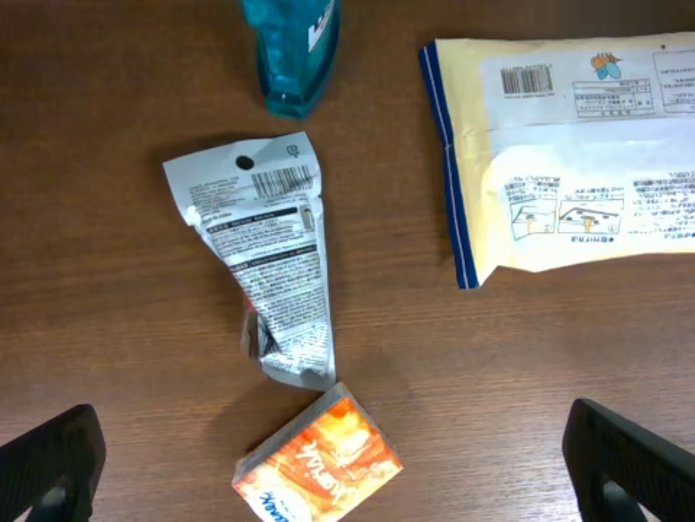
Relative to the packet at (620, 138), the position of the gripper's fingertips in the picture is lower.
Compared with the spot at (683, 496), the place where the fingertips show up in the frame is higher.
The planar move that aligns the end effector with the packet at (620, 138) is 14.6 centimetres right and 2.3 centimetres up.
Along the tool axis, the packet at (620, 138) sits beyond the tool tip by 17.3 centimetres.
